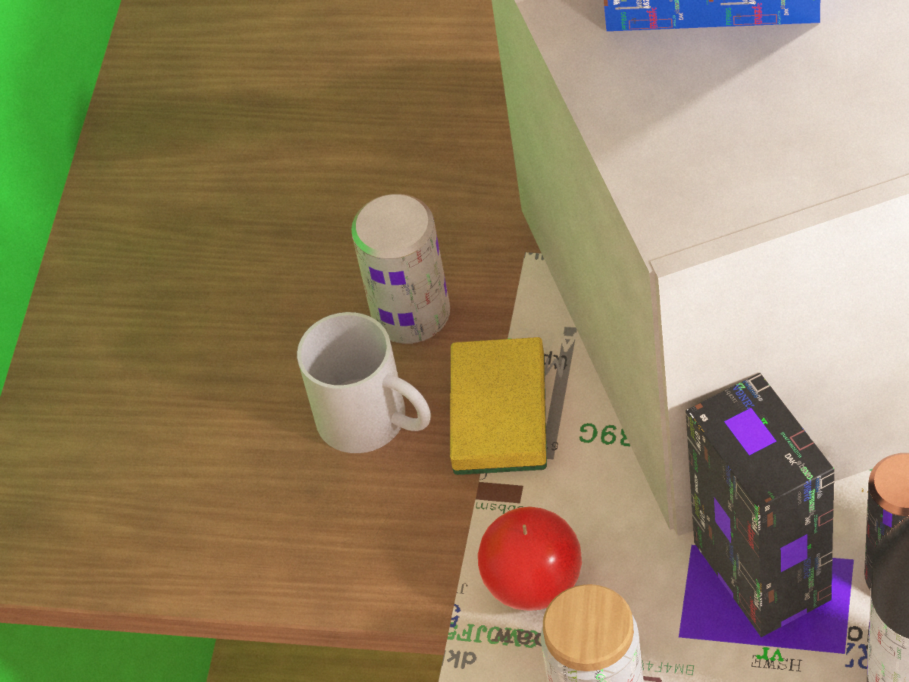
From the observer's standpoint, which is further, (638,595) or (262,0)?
(262,0)

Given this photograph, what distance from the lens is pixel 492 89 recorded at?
2164mm

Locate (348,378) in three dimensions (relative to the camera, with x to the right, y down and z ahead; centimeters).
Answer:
(-8.7, 3.1, 198.3)

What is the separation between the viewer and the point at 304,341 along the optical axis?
6.261 ft

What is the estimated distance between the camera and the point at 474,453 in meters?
1.904

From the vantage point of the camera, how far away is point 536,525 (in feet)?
5.916

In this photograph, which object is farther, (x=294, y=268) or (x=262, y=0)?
(x=262, y=0)

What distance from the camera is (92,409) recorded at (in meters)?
2.003

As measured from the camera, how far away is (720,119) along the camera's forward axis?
66.27 inches

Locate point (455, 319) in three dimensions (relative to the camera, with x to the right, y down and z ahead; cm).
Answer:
(0.1, -1.8, 201.6)

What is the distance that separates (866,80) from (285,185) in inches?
24.29

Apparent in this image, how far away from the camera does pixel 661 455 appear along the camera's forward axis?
179.7cm

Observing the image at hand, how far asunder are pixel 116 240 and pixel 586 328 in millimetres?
439

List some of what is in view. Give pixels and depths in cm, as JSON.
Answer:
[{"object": "mug", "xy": [362, 402], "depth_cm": 189.4}, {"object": "box", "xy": [761, 503], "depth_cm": 166.4}]

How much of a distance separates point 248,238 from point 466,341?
8.92 inches

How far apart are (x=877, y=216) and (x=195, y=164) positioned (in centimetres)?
73.3

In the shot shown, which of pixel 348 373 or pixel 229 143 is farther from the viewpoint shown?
pixel 229 143

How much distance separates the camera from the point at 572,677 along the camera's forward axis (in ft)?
5.608
